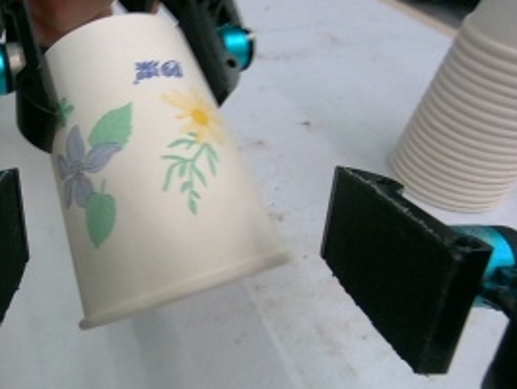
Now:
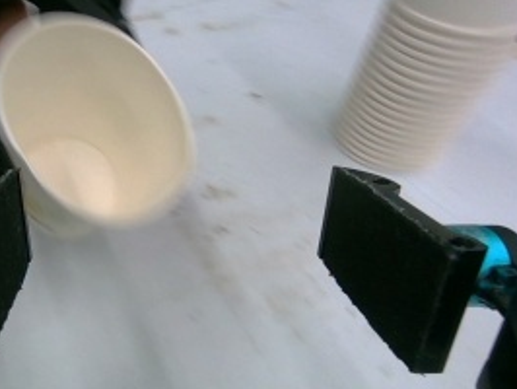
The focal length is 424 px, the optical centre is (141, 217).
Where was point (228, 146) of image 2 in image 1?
[276, 171]
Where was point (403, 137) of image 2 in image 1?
[468, 172]
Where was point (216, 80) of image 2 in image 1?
[266, 106]
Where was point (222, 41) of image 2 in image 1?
[273, 70]
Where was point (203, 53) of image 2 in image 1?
[253, 79]
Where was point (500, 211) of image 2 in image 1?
out of view
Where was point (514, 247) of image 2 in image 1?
on the gripper
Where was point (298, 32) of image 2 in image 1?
[351, 65]
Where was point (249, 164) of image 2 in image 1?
[298, 190]
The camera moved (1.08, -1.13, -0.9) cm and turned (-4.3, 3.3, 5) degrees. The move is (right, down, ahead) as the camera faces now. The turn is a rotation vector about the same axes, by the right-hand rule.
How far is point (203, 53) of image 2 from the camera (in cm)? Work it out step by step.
Match in image 1: (253, 79)
Lens distortion: small
Without the rotation = (253, 79) rotated by (4.3, -3.3, -5) degrees = (216, 36)
Shift in y = 36 - 53 = -17 px
Pixels from centre = 36 - 217 = -181 px
Depth = (focal length * move down - pixels from centre * move ahead) / shift = (424 * (-1.13) - (-181) * (-0.9)) / (-17) = (-479.12 - 162.9) / (-17) = -642.02 / (-17) = 37.8 cm
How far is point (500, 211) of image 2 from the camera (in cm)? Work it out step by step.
Match in image 1: out of view, so can't triangulate
Estimated depth ≈ 26.3 cm
